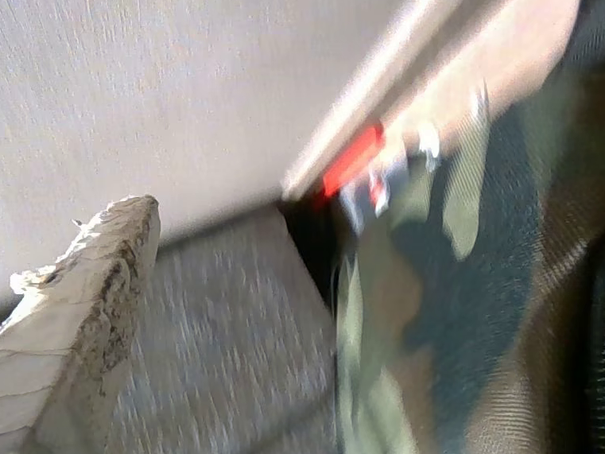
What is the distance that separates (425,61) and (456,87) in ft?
0.14

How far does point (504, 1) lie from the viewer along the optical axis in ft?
1.23

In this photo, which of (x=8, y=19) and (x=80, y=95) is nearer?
(x=8, y=19)

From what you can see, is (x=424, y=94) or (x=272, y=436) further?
(x=272, y=436)

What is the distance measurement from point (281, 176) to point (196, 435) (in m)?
0.32

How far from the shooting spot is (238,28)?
0.971 ft

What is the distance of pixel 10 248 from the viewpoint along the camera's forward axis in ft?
1.48

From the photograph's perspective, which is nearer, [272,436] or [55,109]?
[55,109]

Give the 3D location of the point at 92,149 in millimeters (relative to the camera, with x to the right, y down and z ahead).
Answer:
(-143, -52, 354)

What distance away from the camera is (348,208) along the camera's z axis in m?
0.70

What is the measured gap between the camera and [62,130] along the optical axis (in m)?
0.31

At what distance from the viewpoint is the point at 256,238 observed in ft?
2.16

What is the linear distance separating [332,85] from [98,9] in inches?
9.22

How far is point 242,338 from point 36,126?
37.7 cm

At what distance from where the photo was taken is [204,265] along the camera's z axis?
0.63 meters

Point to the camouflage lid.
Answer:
[477, 290]

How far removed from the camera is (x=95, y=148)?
13.95 inches

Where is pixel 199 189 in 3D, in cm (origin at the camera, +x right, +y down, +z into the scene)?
(-10.5, -3.8, 53.5)
